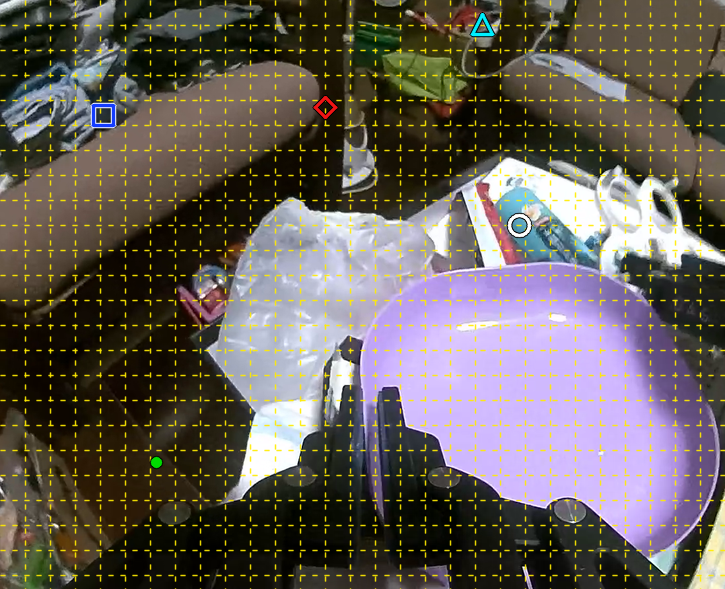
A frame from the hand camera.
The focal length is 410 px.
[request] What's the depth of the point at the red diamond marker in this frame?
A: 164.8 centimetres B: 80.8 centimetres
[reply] B: 80.8 centimetres
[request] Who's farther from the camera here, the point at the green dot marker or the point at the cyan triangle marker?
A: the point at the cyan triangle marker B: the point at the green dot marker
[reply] A: the point at the cyan triangle marker
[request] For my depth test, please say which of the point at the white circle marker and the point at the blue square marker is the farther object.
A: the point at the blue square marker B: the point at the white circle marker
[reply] A: the point at the blue square marker
